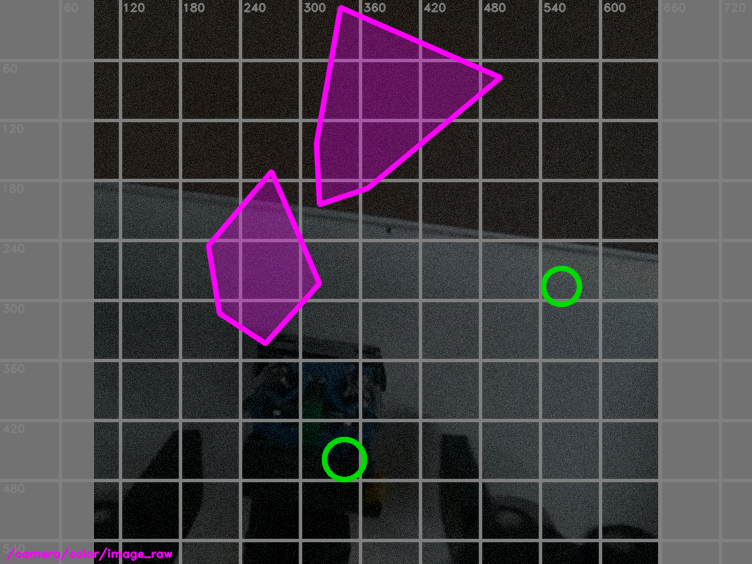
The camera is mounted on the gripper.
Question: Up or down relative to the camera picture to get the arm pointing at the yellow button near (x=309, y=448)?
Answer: up

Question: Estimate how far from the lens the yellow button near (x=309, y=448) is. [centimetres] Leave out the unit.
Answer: 14

